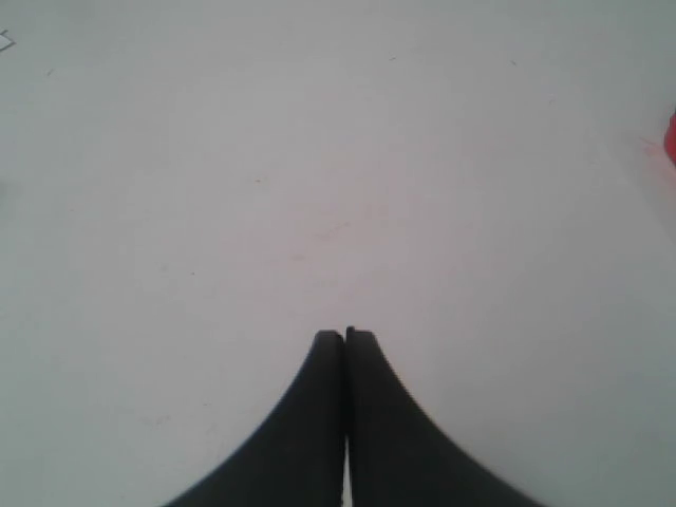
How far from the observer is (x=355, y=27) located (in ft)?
1.564

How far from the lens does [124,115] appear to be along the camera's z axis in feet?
1.369

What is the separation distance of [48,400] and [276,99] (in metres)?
0.265

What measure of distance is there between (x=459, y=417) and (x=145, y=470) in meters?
0.142

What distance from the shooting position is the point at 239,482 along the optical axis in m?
0.064

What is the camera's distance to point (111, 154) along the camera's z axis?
1.265 feet

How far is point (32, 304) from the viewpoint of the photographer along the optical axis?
0.298 m

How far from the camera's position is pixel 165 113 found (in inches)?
16.38

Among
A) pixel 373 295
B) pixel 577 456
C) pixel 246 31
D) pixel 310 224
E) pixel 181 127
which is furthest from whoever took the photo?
pixel 246 31

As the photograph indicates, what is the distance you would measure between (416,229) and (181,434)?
169 millimetres

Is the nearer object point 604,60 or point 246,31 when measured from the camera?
point 604,60

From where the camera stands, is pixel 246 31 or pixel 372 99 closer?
pixel 372 99

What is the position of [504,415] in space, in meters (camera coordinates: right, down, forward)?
(0.075, 0.083, 0.235)

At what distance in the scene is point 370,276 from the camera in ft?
0.961

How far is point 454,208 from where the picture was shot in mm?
323

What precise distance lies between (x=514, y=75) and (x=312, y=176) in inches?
7.35

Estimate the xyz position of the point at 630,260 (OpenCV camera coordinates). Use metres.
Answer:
(0.161, 0.017, 0.288)

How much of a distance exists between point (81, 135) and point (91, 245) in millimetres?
120

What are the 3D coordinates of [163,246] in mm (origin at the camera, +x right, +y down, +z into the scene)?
(-106, 10, 321)

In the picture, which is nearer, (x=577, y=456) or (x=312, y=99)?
(x=577, y=456)

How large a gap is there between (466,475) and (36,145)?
0.425 metres

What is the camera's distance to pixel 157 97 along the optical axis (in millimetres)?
431

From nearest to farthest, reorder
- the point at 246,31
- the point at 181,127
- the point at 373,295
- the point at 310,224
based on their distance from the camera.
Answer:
the point at 373,295
the point at 310,224
the point at 181,127
the point at 246,31
